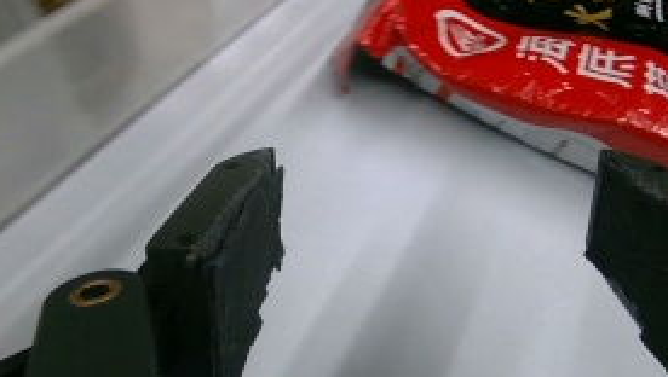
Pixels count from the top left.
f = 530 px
The vector from the packet at (654, 66) to the spot at (163, 15) has a length of 0.15 metres.
Comparing how far the spot at (395, 366) and the packet at (654, 66) are from the camera, the nearer is the spot at (395, 366).
The distance from the camera to the spot at (473, 257) comes out to 0.15 metres.
Of the spot at (163, 15) and the spot at (151, 100), the camera is closer to the spot at (163, 15).
In camera coordinates, the spot at (59, 180) has a depth of 0.15 metres.
